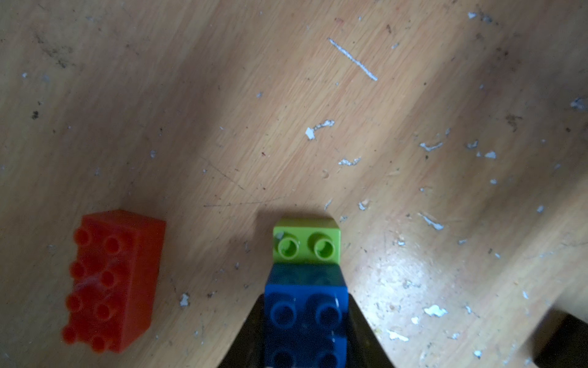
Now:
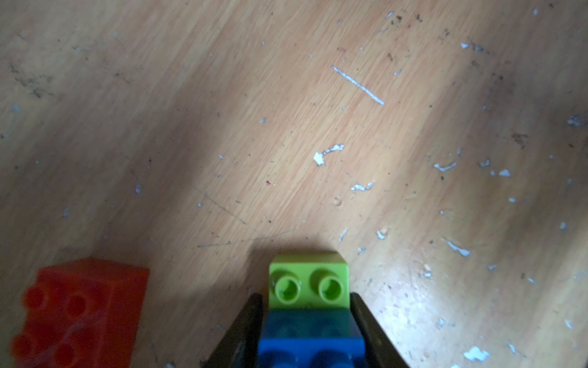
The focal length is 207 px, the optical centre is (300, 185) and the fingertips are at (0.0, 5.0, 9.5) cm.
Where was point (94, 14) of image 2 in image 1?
out of view
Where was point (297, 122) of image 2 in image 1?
[291, 96]
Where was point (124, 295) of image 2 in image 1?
[147, 240]
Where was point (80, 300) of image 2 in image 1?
[115, 241]
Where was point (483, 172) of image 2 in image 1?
[469, 153]
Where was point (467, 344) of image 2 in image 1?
[428, 302]
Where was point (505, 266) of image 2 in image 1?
[475, 241]
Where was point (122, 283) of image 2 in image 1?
[146, 230]
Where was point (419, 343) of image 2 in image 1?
[386, 297]
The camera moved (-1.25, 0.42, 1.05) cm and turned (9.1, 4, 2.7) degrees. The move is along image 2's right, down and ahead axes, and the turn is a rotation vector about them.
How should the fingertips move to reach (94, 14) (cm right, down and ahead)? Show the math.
In image 1: out of view, so can't triangulate
Depth ≈ 10.6 cm
Right of the camera ≈ -10.6 cm
Down from the camera ≈ -8.2 cm
From the fingertips = (right, down, depth) − fingertips = (-10.6, -8.2, 10.6) − (0.0, 5.0, 9.5) = (-10.6, -13.2, 1.1) cm
Between the fingers? no
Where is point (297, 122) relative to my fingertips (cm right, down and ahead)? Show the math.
In image 1: (291, 96)
Lens distortion: small
Corrected for the turn = (291, 96) rotated by (-9.1, -4, -2.7) degrees = (274, 133)
Parallax in x = 274 − 297 = -23 px
Pixels from centre = 274 − 300 = -26 px
Depth = (focal length × move right − pixels from centre × move ahead) / parallax = (207 × (-1.25) − (-26) × 1.05) / (-23) = (-258.75 − (-27.3)) / (-23) = -231.45 / (-23) = 10.1 cm
Right of the camera ≈ -0.2 cm
Down from the camera ≈ -2.9 cm
From the fingertips = (right, down, depth) − fingertips = (-0.2, -2.9, 10.1) − (0.0, 5.0, 9.5) = (-0.2, -7.9, 0.6) cm
Between the fingers? no
